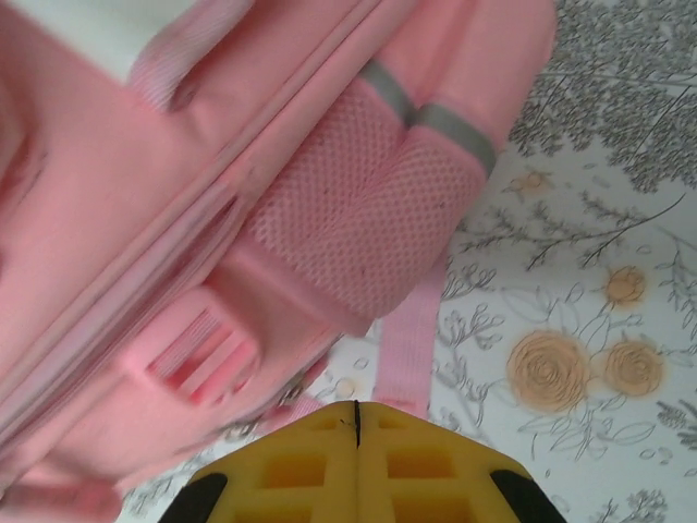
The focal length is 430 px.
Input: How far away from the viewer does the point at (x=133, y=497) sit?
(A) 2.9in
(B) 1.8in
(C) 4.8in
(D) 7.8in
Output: D
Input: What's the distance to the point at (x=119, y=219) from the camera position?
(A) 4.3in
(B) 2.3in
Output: A
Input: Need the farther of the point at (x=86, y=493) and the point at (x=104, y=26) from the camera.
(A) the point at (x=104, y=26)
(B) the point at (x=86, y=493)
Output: B
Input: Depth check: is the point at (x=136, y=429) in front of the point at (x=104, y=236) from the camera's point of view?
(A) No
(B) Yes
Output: A
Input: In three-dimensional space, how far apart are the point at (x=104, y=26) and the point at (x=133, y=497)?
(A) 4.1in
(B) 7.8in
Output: B
